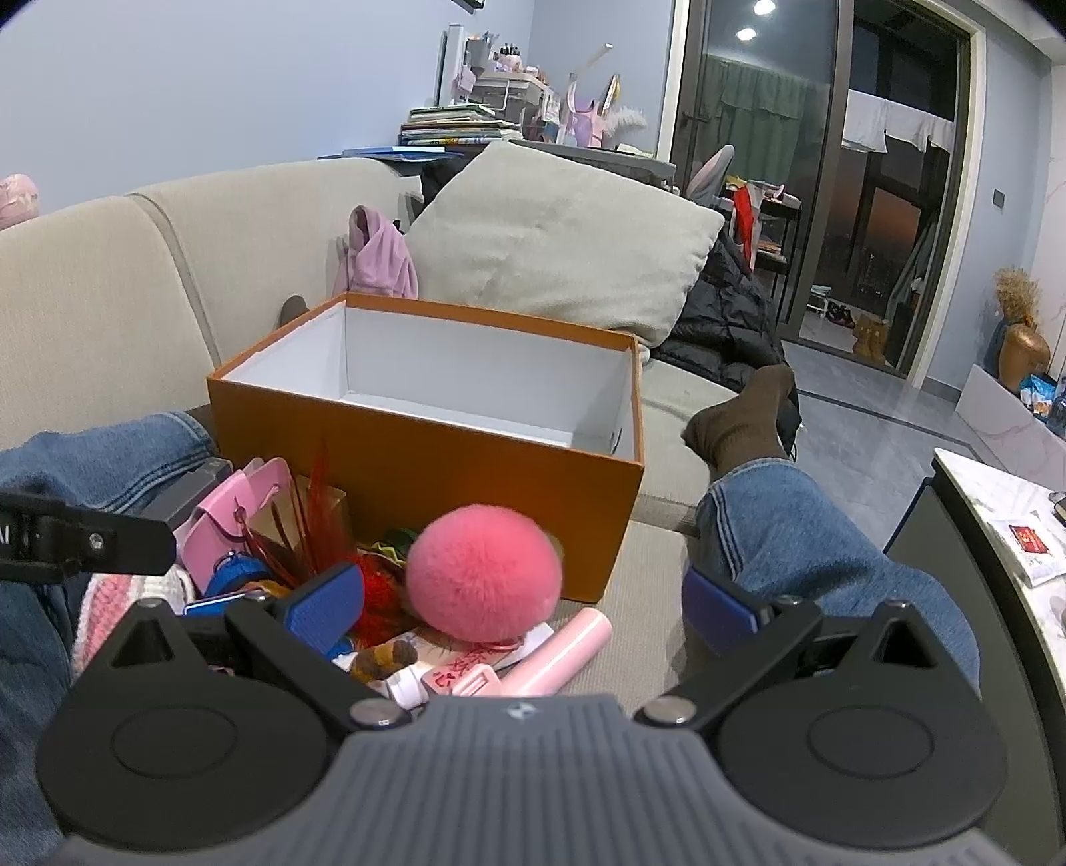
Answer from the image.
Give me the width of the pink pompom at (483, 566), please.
That'd be about 87 mm.
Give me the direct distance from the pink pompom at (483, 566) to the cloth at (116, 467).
approx 268 mm
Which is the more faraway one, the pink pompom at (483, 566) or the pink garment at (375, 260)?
It's the pink garment.
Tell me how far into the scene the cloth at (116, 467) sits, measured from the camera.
That's 265 mm.
